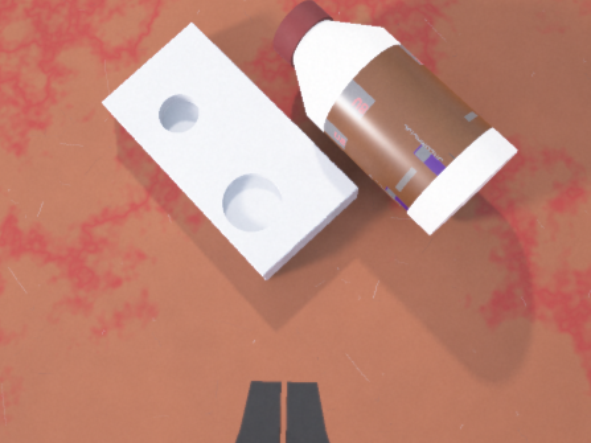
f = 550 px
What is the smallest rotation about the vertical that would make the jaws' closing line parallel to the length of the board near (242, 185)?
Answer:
46 deg
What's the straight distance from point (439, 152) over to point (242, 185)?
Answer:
3.9 in
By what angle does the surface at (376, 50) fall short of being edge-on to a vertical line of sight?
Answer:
74 deg
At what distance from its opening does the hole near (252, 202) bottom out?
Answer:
0.2 in
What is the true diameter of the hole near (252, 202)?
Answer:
1.2 in
